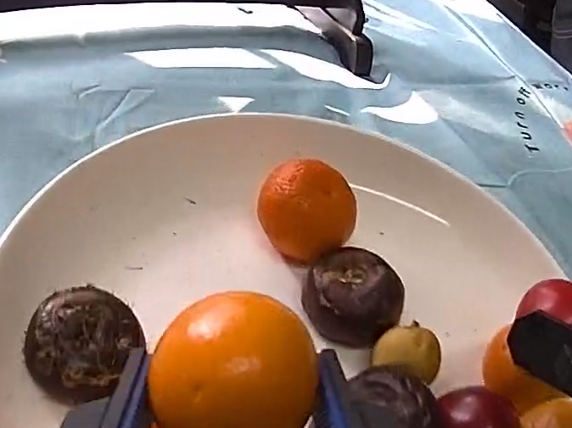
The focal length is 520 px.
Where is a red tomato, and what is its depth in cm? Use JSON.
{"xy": [563, 301], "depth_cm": 13.8}
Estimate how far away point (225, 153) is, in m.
0.25
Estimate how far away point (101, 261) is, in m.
0.21
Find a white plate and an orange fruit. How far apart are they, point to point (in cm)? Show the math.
White plate: at (153, 221), depth: about 23.2 cm
Orange fruit: at (308, 206), depth: about 21.4 cm
Difference across the image: about 6.7 cm
Depth difference = 23.2 - 21.4 = 1.8 cm
Straight-line distance = sqrt(difference across the image^2 + depth difference^2) = sqrt(6.7^2 + 1.8^2) = 6.9 cm
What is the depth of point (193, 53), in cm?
35.6
